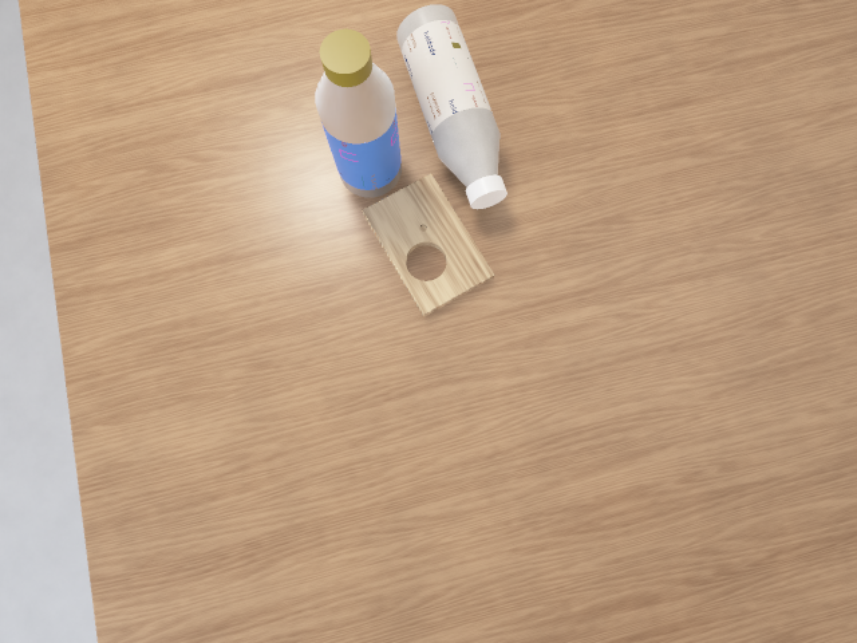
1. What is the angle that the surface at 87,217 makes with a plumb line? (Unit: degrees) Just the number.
90
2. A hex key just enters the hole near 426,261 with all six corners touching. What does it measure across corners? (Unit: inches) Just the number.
1.3
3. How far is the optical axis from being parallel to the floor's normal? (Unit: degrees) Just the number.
12
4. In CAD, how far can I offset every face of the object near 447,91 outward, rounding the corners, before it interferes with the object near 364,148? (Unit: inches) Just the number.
1.1
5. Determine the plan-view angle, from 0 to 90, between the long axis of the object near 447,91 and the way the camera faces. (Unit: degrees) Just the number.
18
